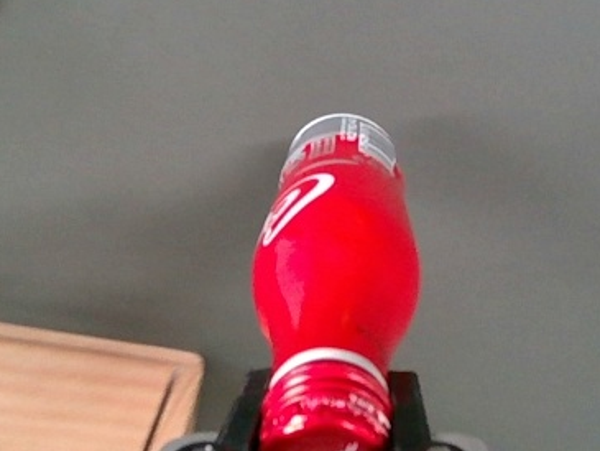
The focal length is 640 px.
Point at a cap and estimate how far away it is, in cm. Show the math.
Position in the image: (321, 448)
Edge pixels: (260, 439), (390, 439)
Apparent size = 390 - 260 = 130 px
Physical size ~ 2.5 cm
Depth = focal length * physical size / apparent size = 640 * 2.5 / 130 = 12.3 cm
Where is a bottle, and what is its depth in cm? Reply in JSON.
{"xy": [336, 254], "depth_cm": 17.1}
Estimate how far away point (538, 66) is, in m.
0.375
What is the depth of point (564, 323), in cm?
42.9
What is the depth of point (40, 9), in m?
0.343
